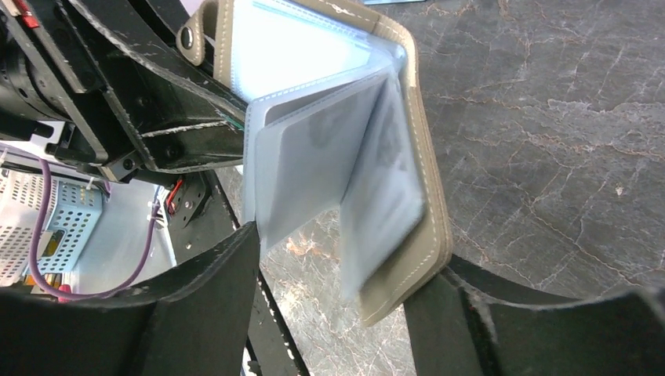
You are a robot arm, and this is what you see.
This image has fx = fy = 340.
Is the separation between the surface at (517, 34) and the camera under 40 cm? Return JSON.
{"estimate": true}
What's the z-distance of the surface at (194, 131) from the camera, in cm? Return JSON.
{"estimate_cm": 17.6}
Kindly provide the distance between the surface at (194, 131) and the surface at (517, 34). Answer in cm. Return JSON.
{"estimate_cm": 20.5}
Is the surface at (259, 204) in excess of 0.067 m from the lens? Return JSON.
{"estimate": true}
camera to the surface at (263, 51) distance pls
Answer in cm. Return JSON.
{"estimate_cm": 13.5}
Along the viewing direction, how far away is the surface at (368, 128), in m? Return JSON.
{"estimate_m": 0.122}
